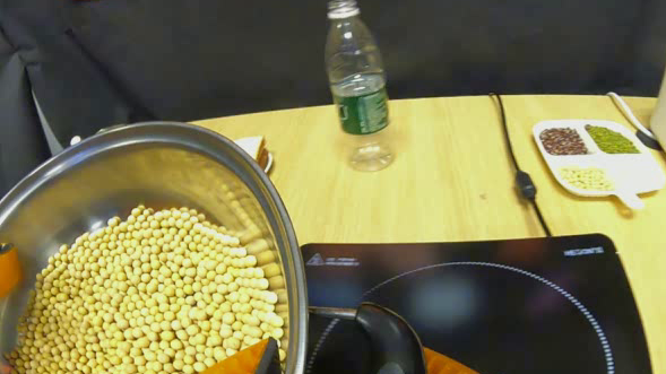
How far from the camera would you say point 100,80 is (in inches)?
28.10

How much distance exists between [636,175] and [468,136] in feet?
0.793

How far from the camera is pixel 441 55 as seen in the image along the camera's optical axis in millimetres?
603

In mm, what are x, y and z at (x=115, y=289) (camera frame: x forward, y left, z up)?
(202, 144, -78)

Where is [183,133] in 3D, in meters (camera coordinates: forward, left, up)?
(0.195, 0.085, 0.034)

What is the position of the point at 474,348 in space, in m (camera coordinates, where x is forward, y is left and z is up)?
(0.202, -0.092, -0.118)

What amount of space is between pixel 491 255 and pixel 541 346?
3.70 inches

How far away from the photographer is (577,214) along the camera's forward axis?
325 millimetres

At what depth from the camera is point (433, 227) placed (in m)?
0.363

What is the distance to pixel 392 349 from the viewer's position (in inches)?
4.76

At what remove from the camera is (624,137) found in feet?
1.214

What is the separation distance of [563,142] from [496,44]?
286 millimetres

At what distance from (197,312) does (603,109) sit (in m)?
0.626

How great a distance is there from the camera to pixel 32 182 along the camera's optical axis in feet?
0.664

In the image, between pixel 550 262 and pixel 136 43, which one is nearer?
pixel 550 262

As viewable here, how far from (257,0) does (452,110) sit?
0.409 metres

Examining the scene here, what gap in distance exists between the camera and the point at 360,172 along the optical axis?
461 millimetres

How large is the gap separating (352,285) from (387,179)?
203 millimetres

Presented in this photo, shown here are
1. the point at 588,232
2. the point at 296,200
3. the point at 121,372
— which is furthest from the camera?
the point at 296,200

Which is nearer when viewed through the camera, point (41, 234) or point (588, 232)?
point (41, 234)

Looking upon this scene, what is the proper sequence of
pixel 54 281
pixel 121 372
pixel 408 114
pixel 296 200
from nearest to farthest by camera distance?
pixel 121 372, pixel 54 281, pixel 296 200, pixel 408 114

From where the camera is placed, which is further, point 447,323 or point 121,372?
point 447,323

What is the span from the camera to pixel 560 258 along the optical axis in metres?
0.240
